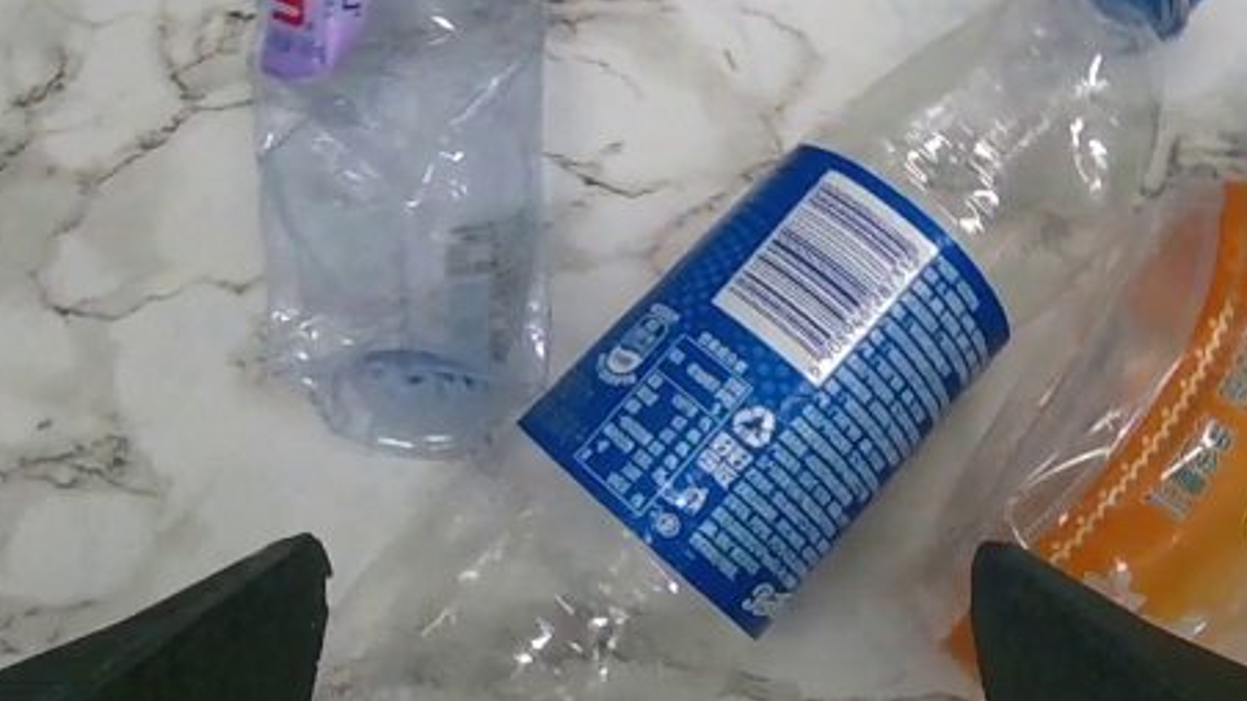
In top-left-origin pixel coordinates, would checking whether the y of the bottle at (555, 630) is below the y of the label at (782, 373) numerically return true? no
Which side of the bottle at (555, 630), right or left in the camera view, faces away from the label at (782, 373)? left
